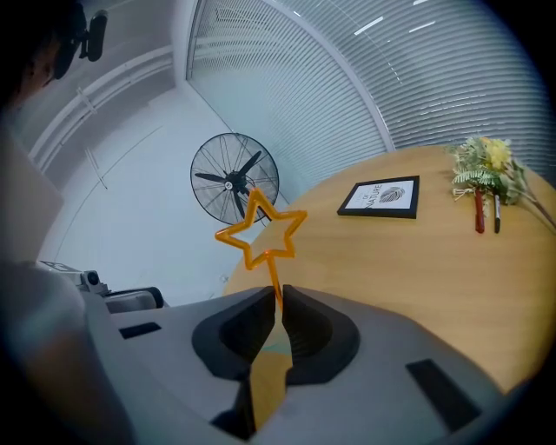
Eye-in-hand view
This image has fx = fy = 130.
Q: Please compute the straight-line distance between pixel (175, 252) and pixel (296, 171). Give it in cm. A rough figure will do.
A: Around 140 cm, point to point.
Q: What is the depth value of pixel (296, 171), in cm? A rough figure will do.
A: It's roughly 104 cm from the lens.
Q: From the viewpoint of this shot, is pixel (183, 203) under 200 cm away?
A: Yes
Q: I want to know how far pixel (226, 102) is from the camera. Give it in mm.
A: Around 869 mm.
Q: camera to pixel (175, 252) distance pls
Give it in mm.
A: 1124 mm, roughly.
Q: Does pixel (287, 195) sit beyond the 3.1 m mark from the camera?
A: No
